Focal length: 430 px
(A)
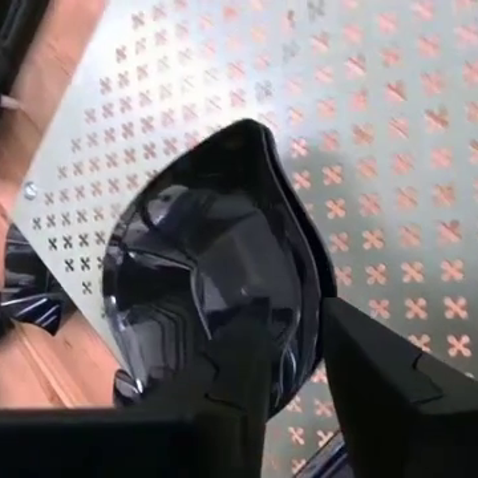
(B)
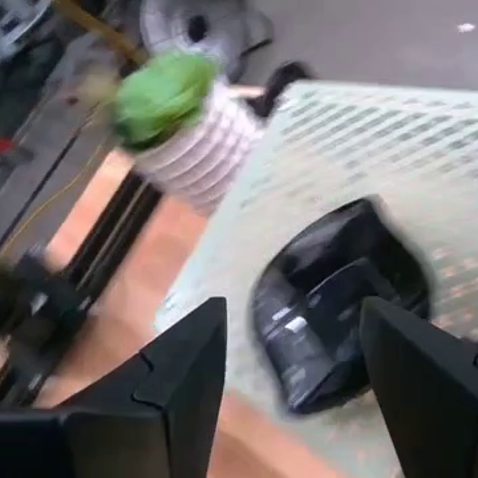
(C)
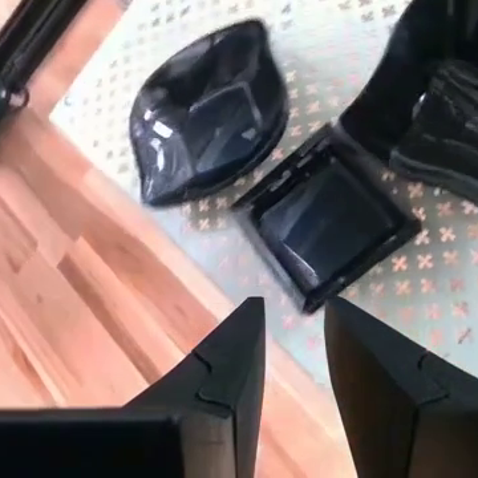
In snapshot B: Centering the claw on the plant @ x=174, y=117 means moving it 3 inches to the left and 1 inch up.
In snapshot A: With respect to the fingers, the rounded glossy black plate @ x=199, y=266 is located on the left.
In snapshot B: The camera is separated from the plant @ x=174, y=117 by 15 inches.
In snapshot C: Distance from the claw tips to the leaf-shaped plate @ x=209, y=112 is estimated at 6 inches.
